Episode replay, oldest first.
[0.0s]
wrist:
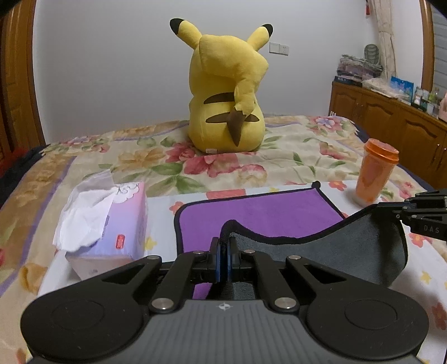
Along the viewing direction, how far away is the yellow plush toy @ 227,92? 522 mm
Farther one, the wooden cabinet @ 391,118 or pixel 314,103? pixel 314,103
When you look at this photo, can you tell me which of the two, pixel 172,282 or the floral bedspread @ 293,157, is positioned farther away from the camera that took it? the floral bedspread @ 293,157
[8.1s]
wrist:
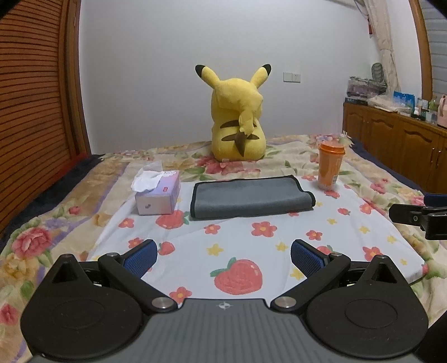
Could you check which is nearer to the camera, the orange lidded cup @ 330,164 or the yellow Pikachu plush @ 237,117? the orange lidded cup
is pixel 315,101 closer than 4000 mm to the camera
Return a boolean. true
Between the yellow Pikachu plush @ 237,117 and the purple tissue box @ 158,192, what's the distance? 492 mm
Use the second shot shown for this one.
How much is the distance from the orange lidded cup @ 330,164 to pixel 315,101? 1545 mm
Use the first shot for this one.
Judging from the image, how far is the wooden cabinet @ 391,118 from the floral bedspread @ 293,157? 1132 mm
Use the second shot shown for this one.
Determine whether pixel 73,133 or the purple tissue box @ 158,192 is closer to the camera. the purple tissue box @ 158,192
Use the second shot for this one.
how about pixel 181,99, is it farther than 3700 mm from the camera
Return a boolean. false
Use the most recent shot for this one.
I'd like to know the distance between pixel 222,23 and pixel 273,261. 1867 mm
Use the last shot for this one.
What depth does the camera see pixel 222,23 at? 1338 mm
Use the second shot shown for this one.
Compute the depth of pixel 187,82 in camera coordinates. 1567 mm
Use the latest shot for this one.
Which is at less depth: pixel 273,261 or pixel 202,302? pixel 202,302
